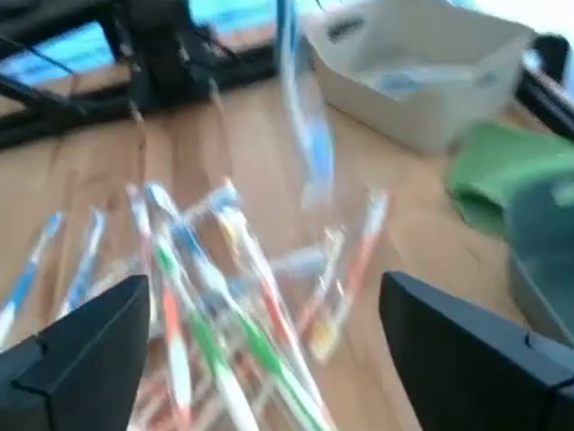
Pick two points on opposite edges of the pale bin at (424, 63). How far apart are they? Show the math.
Physical size ≈ 23.0 cm
Edges: (314, 14), (505, 105)
Size in the image = √((505 − 314)² + (105 − 14)²) = 212 px
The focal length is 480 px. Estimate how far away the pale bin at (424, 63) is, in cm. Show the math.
Distance = focal length × physical size ÷ size in the image = 480 × 23.0 ÷ 212 = 52.1 cm
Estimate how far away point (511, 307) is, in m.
0.34
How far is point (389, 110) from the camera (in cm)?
46.2
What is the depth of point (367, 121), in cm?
51.0
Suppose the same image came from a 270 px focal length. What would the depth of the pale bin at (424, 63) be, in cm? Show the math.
Distance = focal length × physical size ÷ size in the image = 270 × 23.0 ÷ 212 = 29.3 cm
